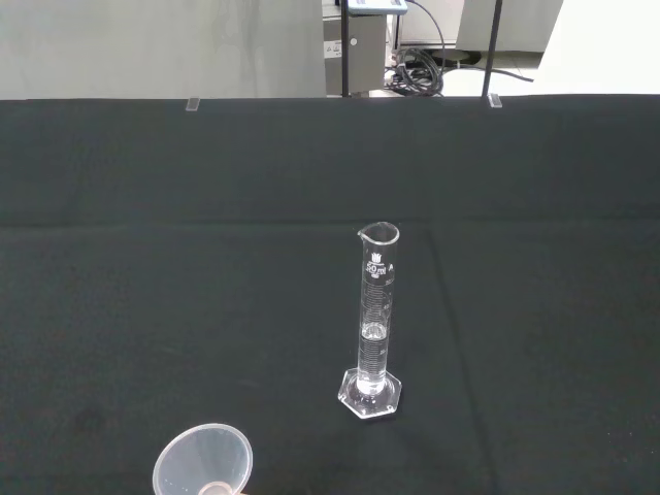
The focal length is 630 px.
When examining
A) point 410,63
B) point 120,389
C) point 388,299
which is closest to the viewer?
point 388,299

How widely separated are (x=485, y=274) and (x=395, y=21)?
214.7 cm

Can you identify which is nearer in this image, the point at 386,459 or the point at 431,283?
the point at 386,459

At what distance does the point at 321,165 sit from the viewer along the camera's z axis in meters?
0.905

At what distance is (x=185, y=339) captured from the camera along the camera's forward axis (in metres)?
0.654

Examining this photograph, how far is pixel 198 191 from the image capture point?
0.853 m

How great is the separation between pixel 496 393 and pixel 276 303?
0.813ft

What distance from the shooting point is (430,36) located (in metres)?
2.655

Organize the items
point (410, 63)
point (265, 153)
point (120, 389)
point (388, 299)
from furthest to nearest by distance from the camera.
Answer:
point (410, 63)
point (265, 153)
point (120, 389)
point (388, 299)

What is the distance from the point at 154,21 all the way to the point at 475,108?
93.8cm

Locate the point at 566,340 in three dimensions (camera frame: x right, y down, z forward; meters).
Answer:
(0.243, 0.096, 0.659)

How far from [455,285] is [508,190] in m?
0.214

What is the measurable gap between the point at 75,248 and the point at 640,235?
0.693 meters

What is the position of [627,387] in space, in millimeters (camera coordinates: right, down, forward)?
(285, 134, 615)

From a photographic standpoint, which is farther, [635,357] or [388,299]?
[635,357]

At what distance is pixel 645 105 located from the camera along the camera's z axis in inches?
41.46

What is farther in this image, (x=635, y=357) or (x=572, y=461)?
(x=635, y=357)

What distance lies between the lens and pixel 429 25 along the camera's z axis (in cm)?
262.4

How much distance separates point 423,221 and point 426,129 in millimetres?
234

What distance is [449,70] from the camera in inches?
105.87

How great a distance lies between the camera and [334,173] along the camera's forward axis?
2.917 ft

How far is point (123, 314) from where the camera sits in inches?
26.79

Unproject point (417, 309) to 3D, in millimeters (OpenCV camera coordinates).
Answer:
(92, 67, 690)
